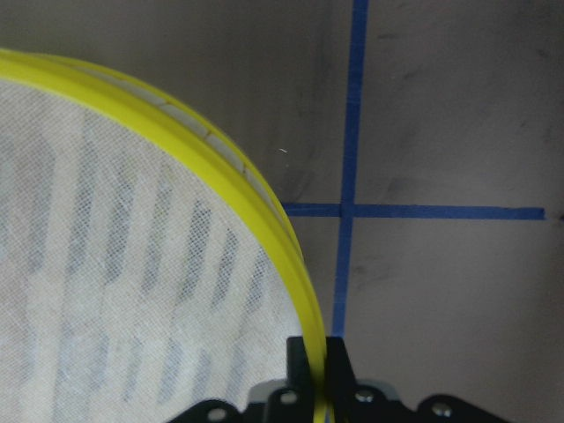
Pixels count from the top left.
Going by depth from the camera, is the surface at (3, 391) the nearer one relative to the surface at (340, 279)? Yes.
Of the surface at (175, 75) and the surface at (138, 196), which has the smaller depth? The surface at (138, 196).
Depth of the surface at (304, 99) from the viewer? 27 centimetres.
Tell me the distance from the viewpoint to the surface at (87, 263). 16 centimetres.
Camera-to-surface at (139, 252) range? 15 centimetres.
